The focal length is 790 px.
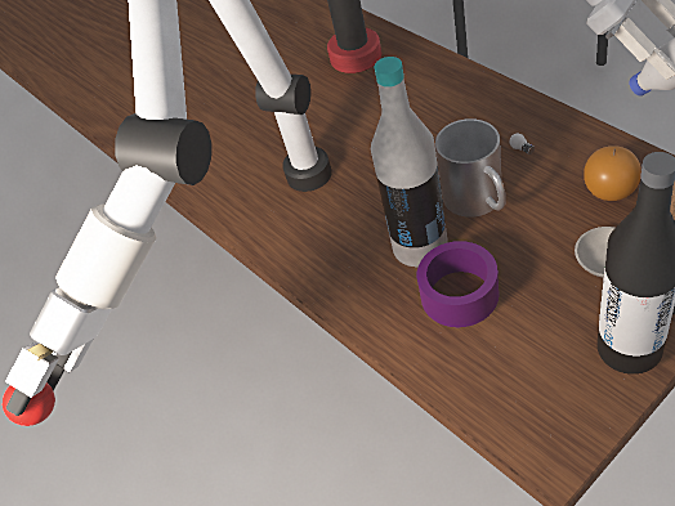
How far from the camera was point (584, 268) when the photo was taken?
0.976 meters

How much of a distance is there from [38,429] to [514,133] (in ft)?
3.984

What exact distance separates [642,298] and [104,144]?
3.025 feet

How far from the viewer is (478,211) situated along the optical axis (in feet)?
3.554

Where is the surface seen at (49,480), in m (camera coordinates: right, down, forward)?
(-0.589, 0.469, 1.668)

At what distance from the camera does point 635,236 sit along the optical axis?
0.742 metres

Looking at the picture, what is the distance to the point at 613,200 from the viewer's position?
104.0cm

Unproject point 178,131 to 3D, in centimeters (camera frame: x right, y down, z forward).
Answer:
(-12.4, -9.5, 63.4)

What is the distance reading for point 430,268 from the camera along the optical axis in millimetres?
1001

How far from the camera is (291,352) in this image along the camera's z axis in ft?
5.749

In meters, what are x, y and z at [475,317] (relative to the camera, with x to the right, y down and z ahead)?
(0.171, 0.079, 0.967)

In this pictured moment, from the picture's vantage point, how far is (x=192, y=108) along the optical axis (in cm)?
136.7

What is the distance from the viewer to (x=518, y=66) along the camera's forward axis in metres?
2.225

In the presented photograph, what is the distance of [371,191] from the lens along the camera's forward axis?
116.1 cm
